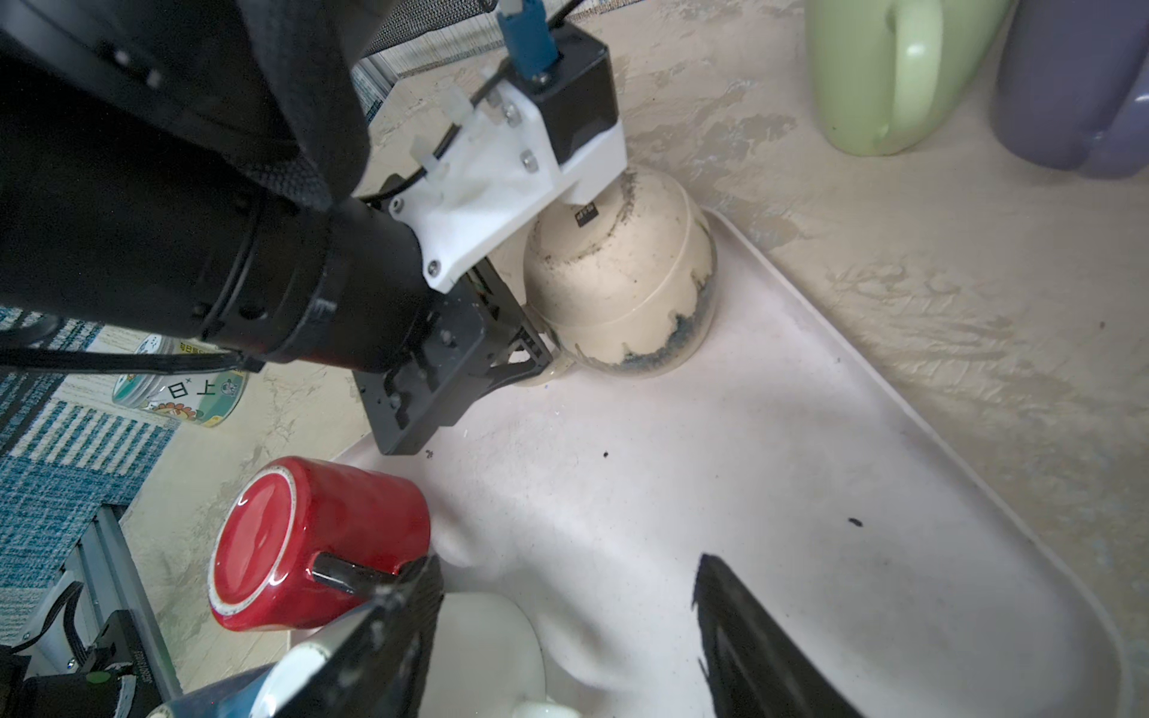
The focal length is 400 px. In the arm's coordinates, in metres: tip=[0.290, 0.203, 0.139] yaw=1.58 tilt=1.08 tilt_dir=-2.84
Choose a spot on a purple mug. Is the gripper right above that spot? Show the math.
Purple mug: pixel (1047, 103)
Going straight down, the gripper lands at: (685, 596)
Gap right in the image ≈ 0.189 m
Gap up in the image ≈ 0.167 m
Image right, in the arm's axes = (cos(yaw), sin(yaw)) = (cos(1.58), sin(1.58)) = (-0.009, 1.000)
Image up, in the arm's axes = (-sin(yaw), cos(yaw)) = (-1.000, -0.009)
Move = gap right × image right + gap up × image up = 0.189 × (-0.009, 1.000) + 0.167 × (-1.000, -0.009) = (-0.169, 0.187) m
New position = tip + move = (0.290, 0.203) + (-0.169, 0.187) = (0.121, 0.390) m
Distance to move = √((-0.169)² + 0.187²) = 0.252 m
Lined up (within 0.02 m)? 0.252 ≥ 0.02, so no
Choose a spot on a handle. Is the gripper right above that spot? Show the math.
Handle: pixel (911, 31)
Going straight down, the gripper lands at: (685, 596)
Gap right in the image ≈ 0.134 m
Gap up in the image ≈ 0.170 m
Image right, in the arm's axes = (cos(yaw), sin(yaw)) = (cos(1.58), sin(1.58)) = (-0.009, 1.000)
Image up, in the arm's axes = (-sin(yaw), cos(yaw)) = (-1.000, -0.009)
Move = gap right × image right + gap up × image up = 0.134 × (-0.009, 1.000) + 0.170 × (-1.000, -0.009) = (-0.171, 0.132) m
New position = tip + move = (0.290, 0.203) + (-0.171, 0.132) = (0.119, 0.335) m
Distance to move = √((-0.171)² + 0.132²) = 0.216 m
Lined up (within 0.02 m)? 0.216 ≥ 0.02, so no
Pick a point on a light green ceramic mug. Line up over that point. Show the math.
Light green ceramic mug: pixel (880, 108)
Going straight down, the gripper lands at: (685, 596)
Gap right in the image ≈ 0.138 m
Gap up in the image ≈ 0.196 m
Image right, in the arm's axes = (cos(yaw), sin(yaw)) = (cos(1.58), sin(1.58)) = (-0.009, 1.000)
Image up, in the arm's axes = (-sin(yaw), cos(yaw)) = (-1.000, -0.009)
Move = gap right × image right + gap up × image up = 0.138 × (-0.009, 1.000) + 0.196 × (-1.000, -0.009) = (-0.197, 0.136) m
New position = tip + move = (0.290, 0.203) + (-0.197, 0.136) = (0.093, 0.339) m
Distance to move = √((-0.197)² + 0.136²) = 0.239 m
Lined up to begin with (within 0.02 m)? 0.239 ≥ 0.02, so no
